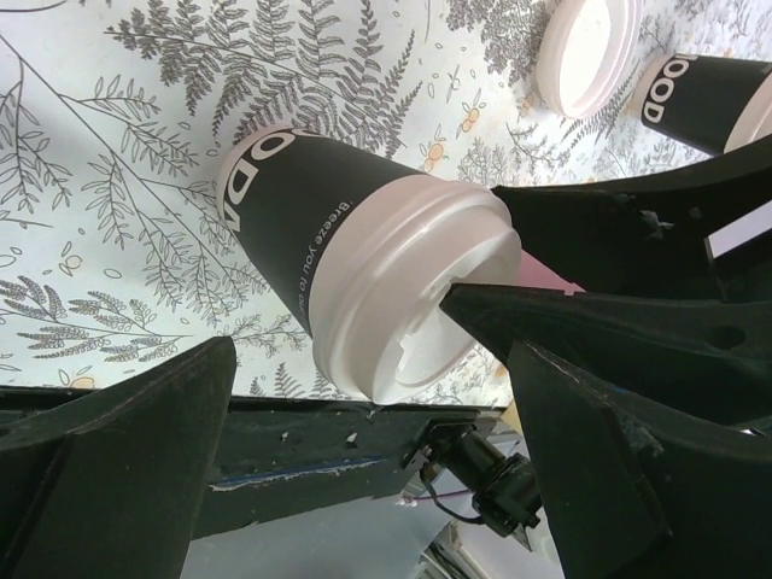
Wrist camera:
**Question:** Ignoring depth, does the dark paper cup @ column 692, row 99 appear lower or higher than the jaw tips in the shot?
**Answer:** In the shot, the dark paper cup @ column 692, row 99 appears higher than the jaw tips.

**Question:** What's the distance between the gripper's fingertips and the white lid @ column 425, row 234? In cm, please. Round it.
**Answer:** The gap from the gripper tips to the white lid @ column 425, row 234 is around 4 cm.

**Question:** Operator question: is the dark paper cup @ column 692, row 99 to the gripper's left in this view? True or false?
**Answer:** false

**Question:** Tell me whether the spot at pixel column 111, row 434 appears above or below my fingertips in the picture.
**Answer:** In the picture, the spot at pixel column 111, row 434 is below the fingertips.

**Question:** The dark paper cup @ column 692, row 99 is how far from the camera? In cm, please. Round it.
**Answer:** The estimated depth of the dark paper cup @ column 692, row 99 from the camera is 41 cm.

